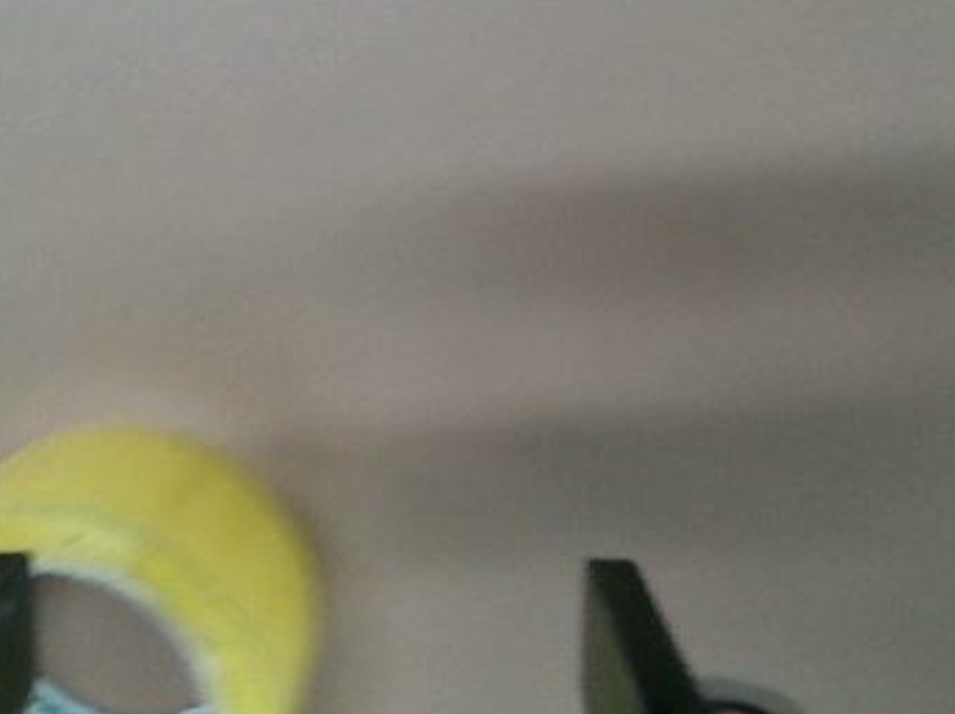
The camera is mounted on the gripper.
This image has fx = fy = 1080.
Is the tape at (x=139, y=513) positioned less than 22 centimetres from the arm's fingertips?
Yes
